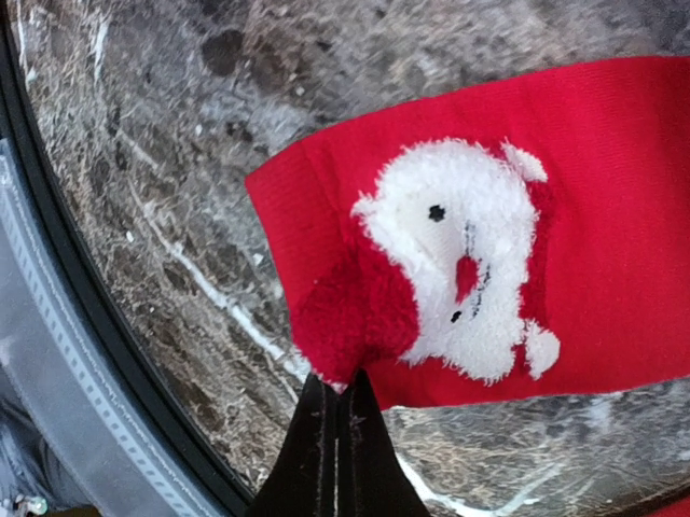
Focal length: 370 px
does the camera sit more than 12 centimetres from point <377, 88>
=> No.
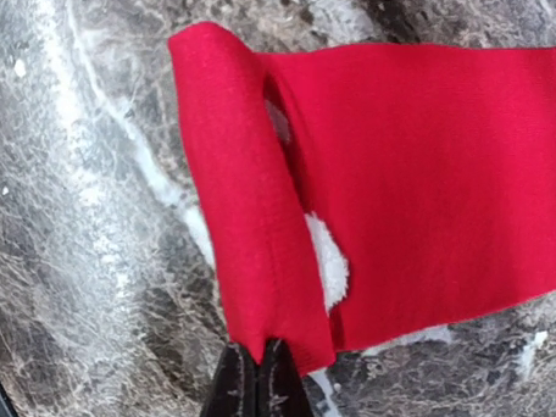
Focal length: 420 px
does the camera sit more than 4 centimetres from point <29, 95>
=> Yes.
